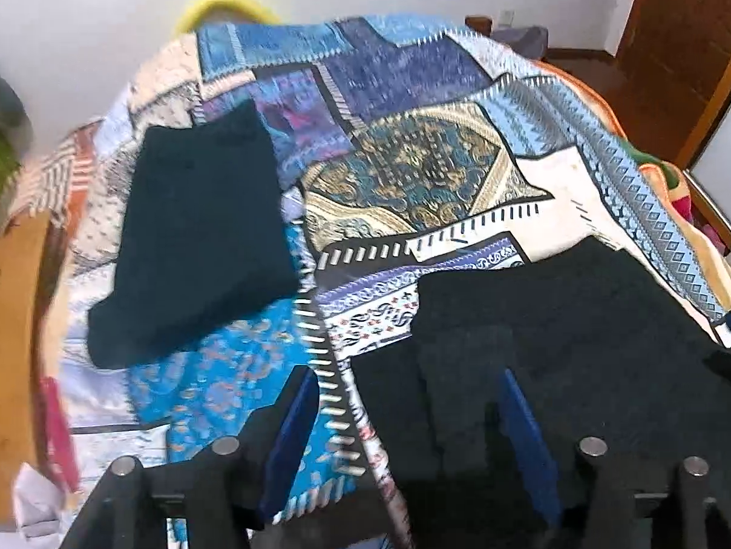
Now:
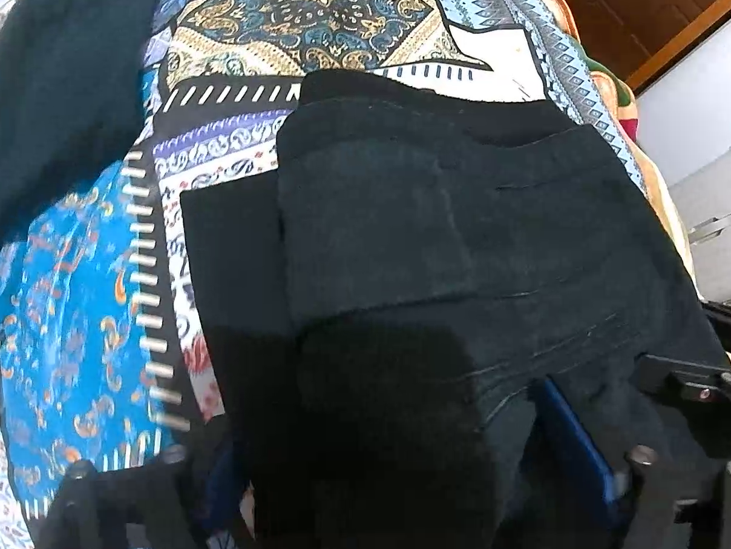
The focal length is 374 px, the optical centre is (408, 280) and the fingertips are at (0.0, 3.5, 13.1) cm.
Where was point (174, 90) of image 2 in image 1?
[324, 252]
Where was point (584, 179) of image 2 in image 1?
[622, 296]
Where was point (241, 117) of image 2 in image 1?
[377, 273]
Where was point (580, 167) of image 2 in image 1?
[618, 289]
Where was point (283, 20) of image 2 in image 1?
[389, 183]
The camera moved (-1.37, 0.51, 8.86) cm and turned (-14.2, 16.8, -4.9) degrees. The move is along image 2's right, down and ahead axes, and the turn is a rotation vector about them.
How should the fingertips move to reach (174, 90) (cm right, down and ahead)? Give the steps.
In image 1: (324, 252)
Lens distortion: too large to triangulate
Depth ≈ 15.3 cm
Right of the camera ≈ -12.7 cm
Down from the camera ≈ -10.3 cm
Offset = (right, down, depth) - fingertips = (-12.7, -10.3, 15.3) - (0.0, 3.5, 13.1) = (-12.7, -13.8, 2.2) cm
If I closed now, would that point be between the fingertips? no
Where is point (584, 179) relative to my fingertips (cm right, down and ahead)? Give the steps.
In image 1: (622, 296)
Lens distortion: too large to triangulate
Depth ≈ 15.6 cm
Right of the camera ≈ 8.2 cm
Down from the camera ≈ -4.7 cm
Offset = (right, down, depth) - fingertips = (8.2, -4.7, 15.6) - (0.0, 3.5, 13.1) = (8.2, -8.2, 2.5) cm
If I closed now, would that point be between the fingertips? no
